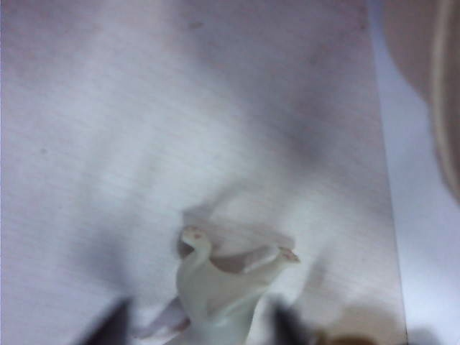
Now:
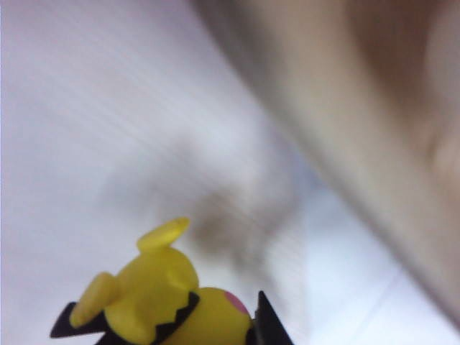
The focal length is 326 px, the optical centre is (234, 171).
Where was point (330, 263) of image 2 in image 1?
[421, 299]
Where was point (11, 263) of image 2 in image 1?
out of view
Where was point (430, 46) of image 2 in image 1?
out of view
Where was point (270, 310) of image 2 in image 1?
on the gripper
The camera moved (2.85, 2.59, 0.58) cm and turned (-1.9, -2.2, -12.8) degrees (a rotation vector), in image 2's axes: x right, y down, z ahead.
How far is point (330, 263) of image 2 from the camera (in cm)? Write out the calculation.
Same point in image 1: (421, 299)
Lens distortion: small
Without the rotation = (421, 299) rotated by (1.9, 2.2, 12.8) degrees = (403, 329)
Parallax in x = 403 - 330 = 73 px
Pixels from centre = 403 - 234 = 169 px
Depth = (focal length · move right - pixels from centre · move ahead) / parallax = (326 · 2.85 - 169 · 0.58) / 73 = (929.1 - 98.02) / 73 = 831.08 / 73 = 11.4 cm
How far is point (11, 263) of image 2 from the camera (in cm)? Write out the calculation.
Same point in image 1: out of view, so can't triangulate
Depth by eye ≈ 12.1 cm
